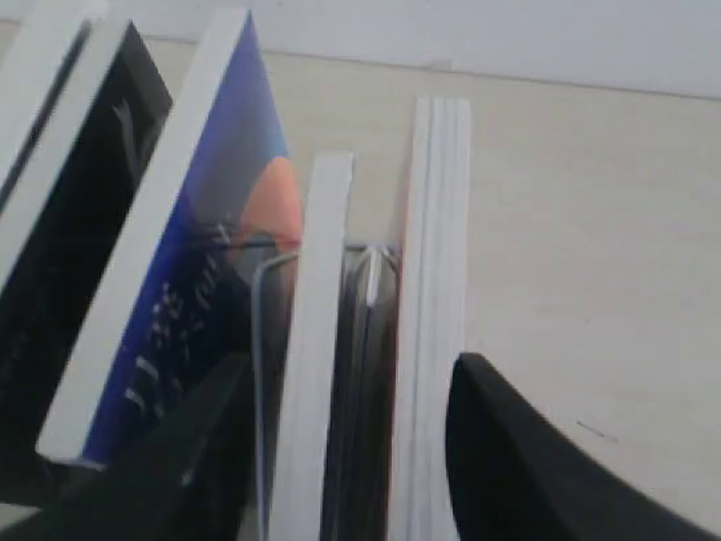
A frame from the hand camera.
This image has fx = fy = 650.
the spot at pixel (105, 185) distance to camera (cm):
20.4
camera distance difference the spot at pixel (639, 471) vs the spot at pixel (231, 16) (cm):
14.8
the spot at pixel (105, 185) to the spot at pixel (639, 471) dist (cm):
29.9
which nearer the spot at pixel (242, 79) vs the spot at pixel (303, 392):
spot at pixel (303, 392)
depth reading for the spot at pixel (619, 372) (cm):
37.3
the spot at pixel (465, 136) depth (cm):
18.4
